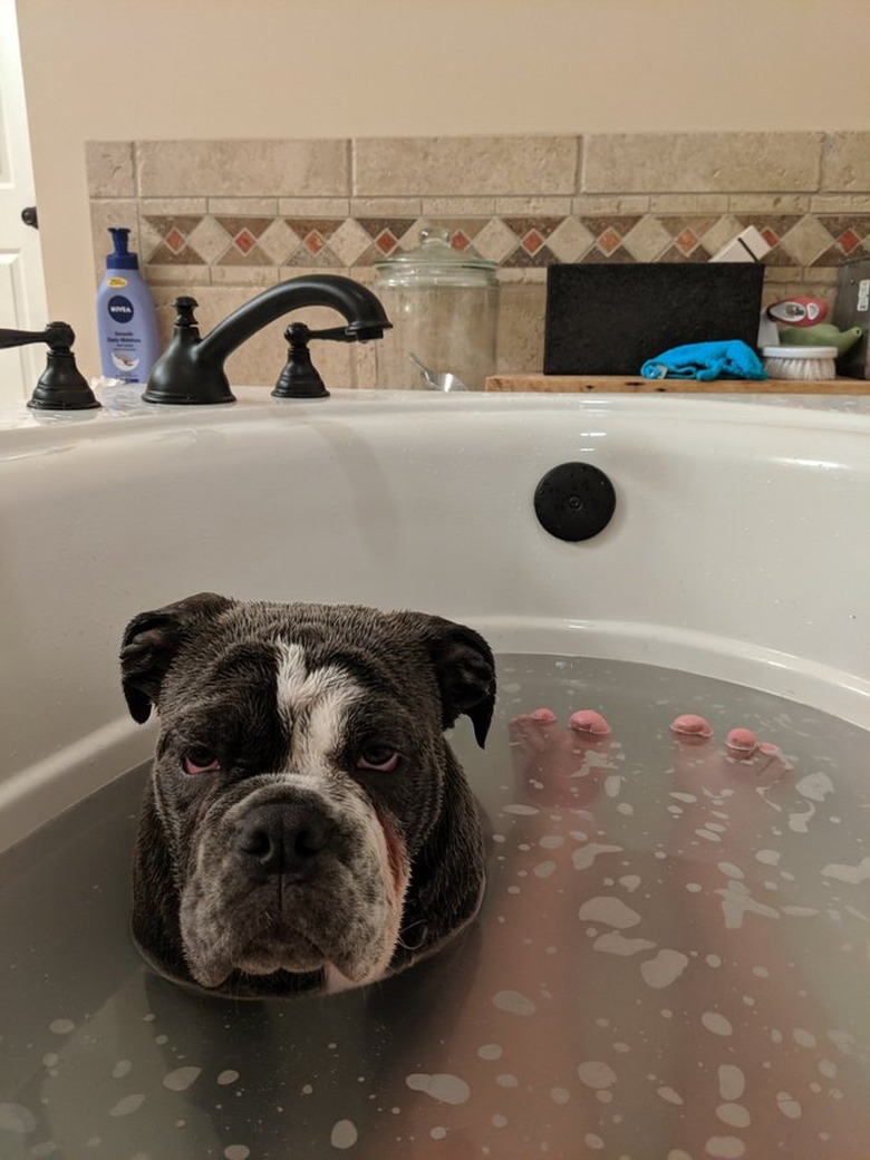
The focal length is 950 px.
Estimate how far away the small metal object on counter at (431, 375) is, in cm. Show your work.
Opposite edges: (409, 359), (467, 388)
Actual size ≈ 10.2 cm
Size in the image = sqrt((467 - 409)^2 + (388 - 359)^2) = 65 px
Depth = focal length * actual size / size in the image = 950 * 10.2 / 65 = 149.1 cm
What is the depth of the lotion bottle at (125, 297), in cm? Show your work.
Opposite edges: (119, 228), (133, 383)
Actual size ≈ 26.4 cm
Size in the image = sqrt((133 - 119)^2 + (383 - 228)^2) = 156 px
Depth = focal length * actual size / size in the image = 950 * 26.4 / 156 = 160.8 cm
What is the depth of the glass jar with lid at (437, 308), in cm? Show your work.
Opposite edges: (437, 228), (438, 390)
Actual size ≈ 26.0 cm
Size in the image = sqrt((438 - 437)^2 + (390 - 228)^2) = 162 px
Depth = focal length * actual size / size in the image = 950 * 26.0 / 162 = 152.5 cm
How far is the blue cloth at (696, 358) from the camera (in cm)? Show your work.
Opposite edges: (640, 369), (764, 367)
Actual size ≈ 18.1 cm
Size in the image = sqrt((764 - 640)^2 + (369 - 367)^2) = 124 px
Depth = focal length * actual size / size in the image = 950 * 18.1 / 124 = 138.7 cm
